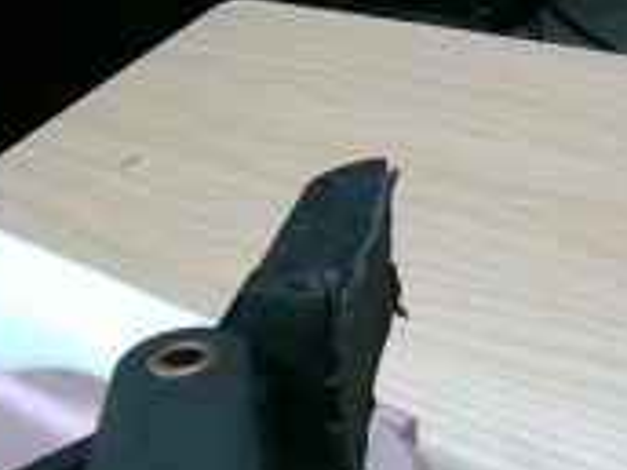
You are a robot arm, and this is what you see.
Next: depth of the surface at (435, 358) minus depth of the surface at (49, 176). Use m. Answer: Just about -0.212 metres.
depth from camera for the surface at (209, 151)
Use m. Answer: Roughly 0.562 metres from the viewpoint.
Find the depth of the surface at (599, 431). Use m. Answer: Roughly 0.327 metres.
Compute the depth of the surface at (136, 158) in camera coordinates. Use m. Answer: 0.581 metres from the camera.
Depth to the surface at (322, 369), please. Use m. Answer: The camera is 0.073 metres from the surface at (322, 369).
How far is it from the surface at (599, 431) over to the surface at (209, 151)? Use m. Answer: They're about 0.333 metres apart.
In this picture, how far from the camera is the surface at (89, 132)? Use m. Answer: Close to 0.623 metres.
